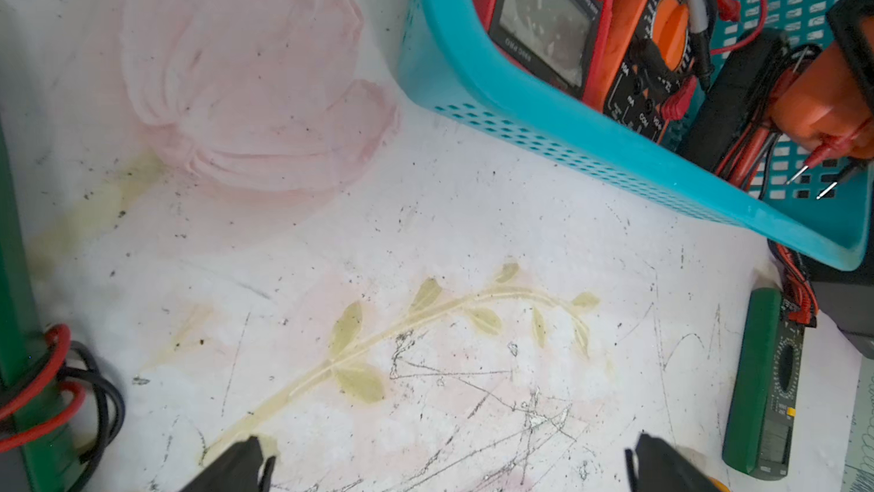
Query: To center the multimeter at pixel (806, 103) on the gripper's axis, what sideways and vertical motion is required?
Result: right 20.5 centimeters, up 5.2 centimeters
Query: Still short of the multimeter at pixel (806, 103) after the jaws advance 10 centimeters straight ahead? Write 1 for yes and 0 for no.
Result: 1
